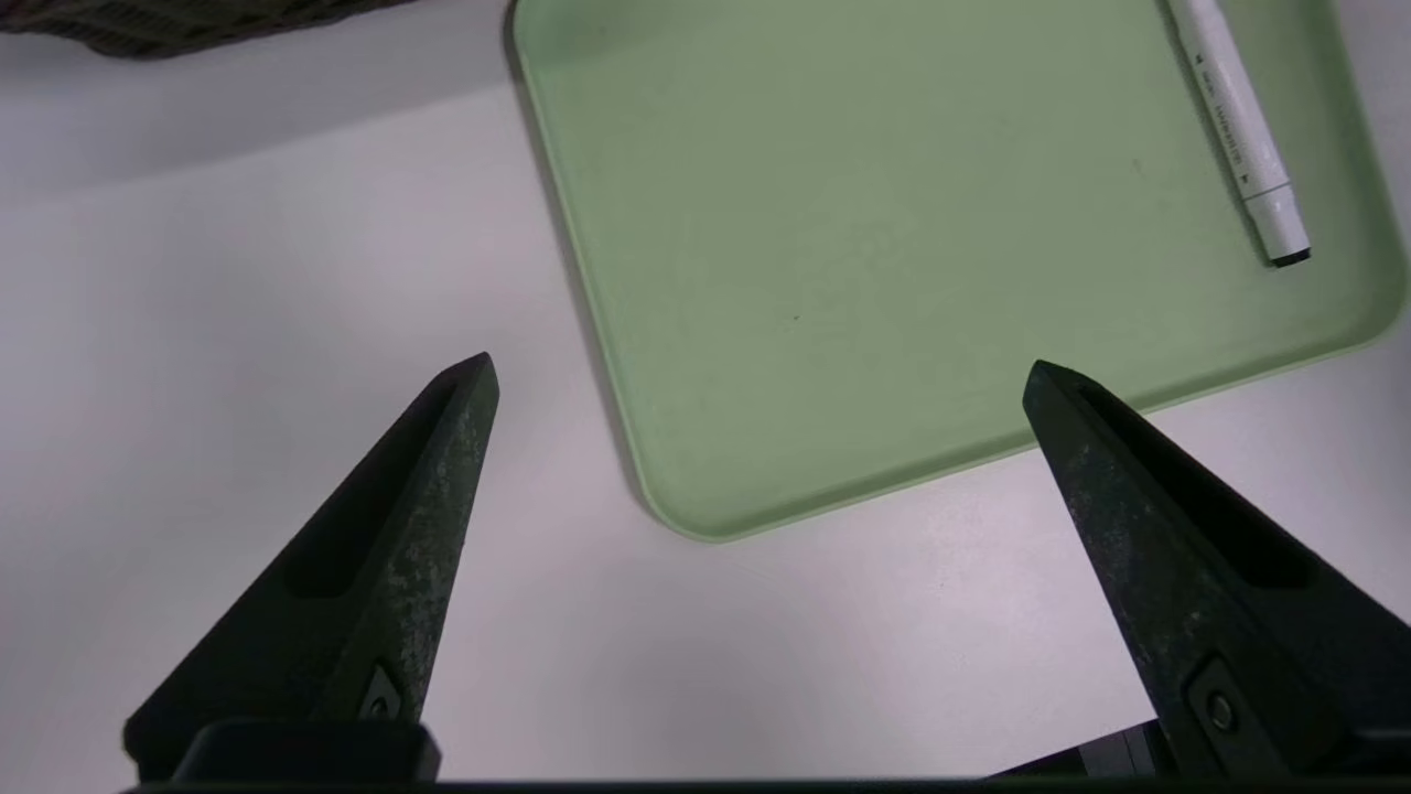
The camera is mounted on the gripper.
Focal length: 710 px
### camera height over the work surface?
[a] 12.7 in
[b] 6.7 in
[a]

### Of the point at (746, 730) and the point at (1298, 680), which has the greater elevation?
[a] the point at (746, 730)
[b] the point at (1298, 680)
[b]

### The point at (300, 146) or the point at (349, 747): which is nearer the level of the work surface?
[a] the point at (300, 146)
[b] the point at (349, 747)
[a]

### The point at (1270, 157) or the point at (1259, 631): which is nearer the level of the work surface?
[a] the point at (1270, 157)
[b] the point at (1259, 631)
[a]

